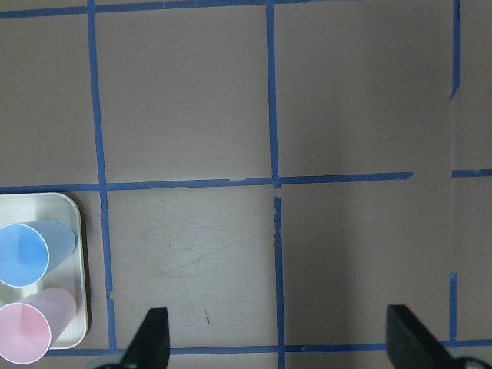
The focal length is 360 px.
Question: What distance is the cup seen at (33, 246) from the robot's fingertips?
Answer: 44.3 cm

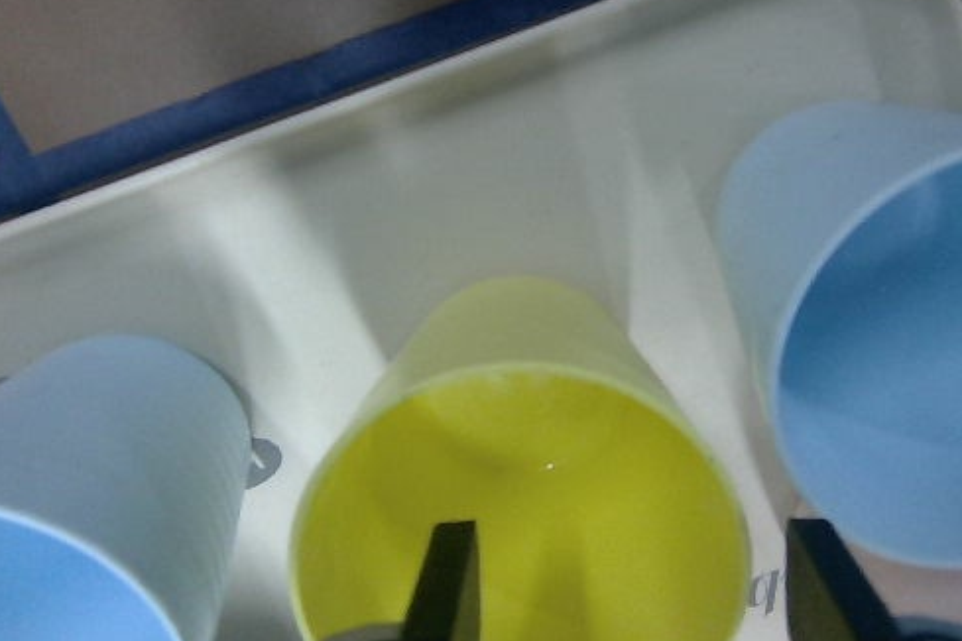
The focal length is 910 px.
Question: What distance is the cup seen at (522, 419) from the robot's fingertips?
Answer: 6.7 cm

